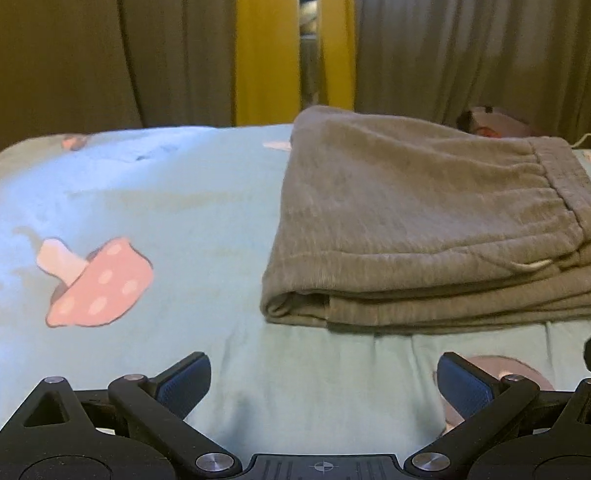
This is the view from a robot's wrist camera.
<question>In the actual world, the bed sheet at (164, 218) is how far from the spot at (574, 246)?</question>
<answer>About 365 mm</answer>
<question>In the actual world, the spot at (288, 442) is how far from the spot at (537, 17)?</question>
<answer>About 1441 mm</answer>
<question>In the actual world, the spot at (35, 220) is how far from the spot at (175, 267)?</question>
<answer>About 227 mm</answer>
<question>In the actual world, the spot at (154, 324) is how far from the spot at (275, 93)?</question>
<answer>About 994 mm</answer>
<question>depth of the spot at (275, 93)</question>
<answer>About 1091 mm</answer>
